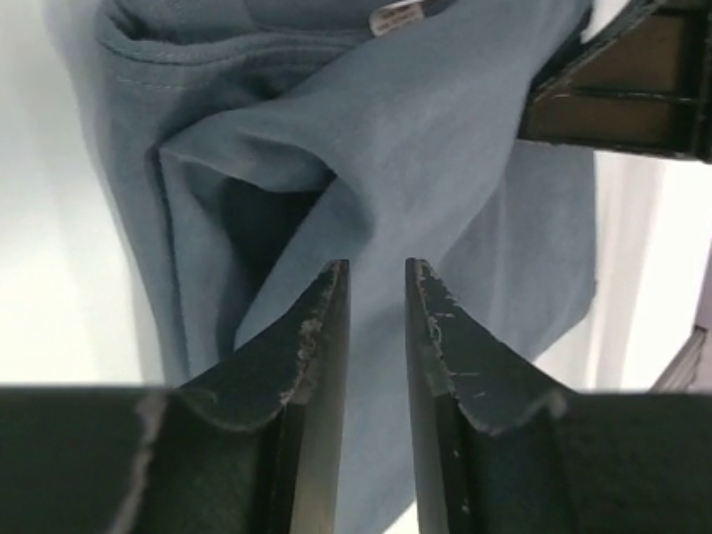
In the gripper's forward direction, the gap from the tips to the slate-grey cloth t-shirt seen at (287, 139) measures 3.4 centimeters.
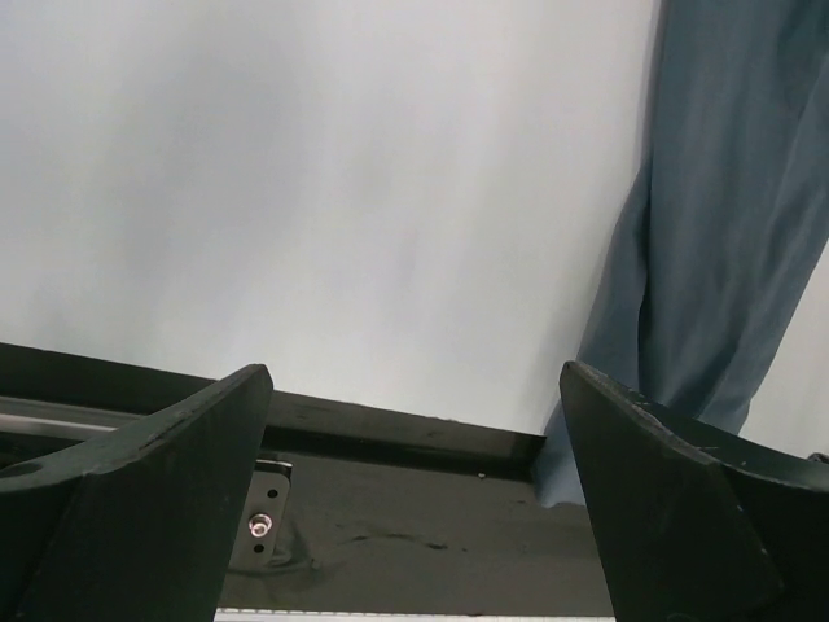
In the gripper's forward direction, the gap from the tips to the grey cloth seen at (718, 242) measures 17.2 centimeters.
